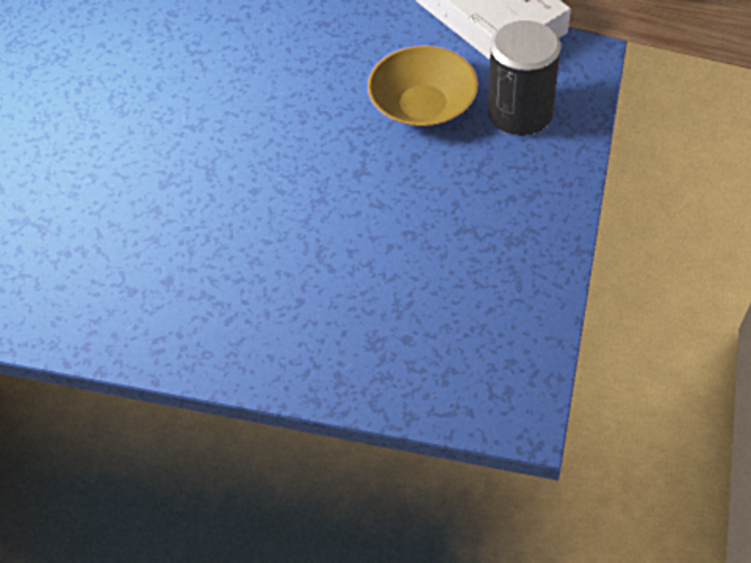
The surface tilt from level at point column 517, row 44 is 0 deg.
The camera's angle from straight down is 34 deg.
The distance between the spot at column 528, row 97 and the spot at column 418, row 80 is 16 centimeters.
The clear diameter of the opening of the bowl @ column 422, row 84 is 12 centimeters.
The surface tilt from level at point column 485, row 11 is 0 deg.
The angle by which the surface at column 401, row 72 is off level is 39 deg.
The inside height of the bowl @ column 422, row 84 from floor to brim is 3 centimeters.
